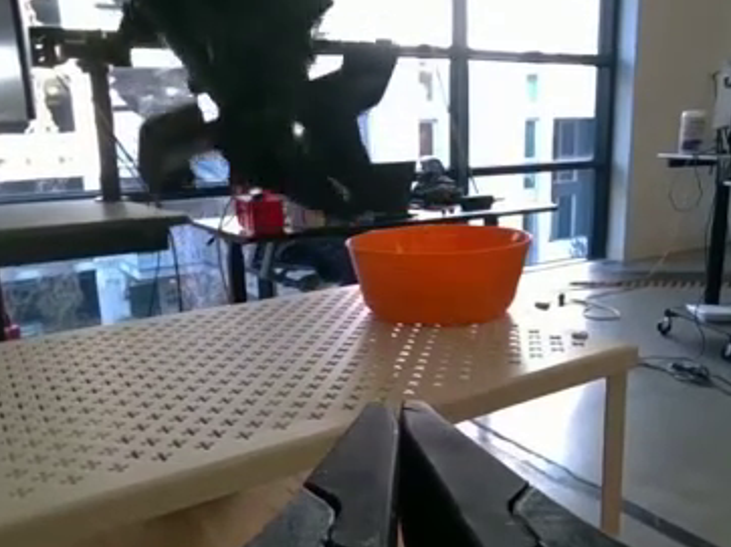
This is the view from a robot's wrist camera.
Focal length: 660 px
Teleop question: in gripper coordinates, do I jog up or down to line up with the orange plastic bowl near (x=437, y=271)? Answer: Down
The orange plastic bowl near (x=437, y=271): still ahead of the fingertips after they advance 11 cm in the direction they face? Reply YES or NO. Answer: YES
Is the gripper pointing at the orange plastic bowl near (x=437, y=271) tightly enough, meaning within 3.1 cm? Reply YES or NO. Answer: NO
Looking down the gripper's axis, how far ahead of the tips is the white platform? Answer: Around 14 cm
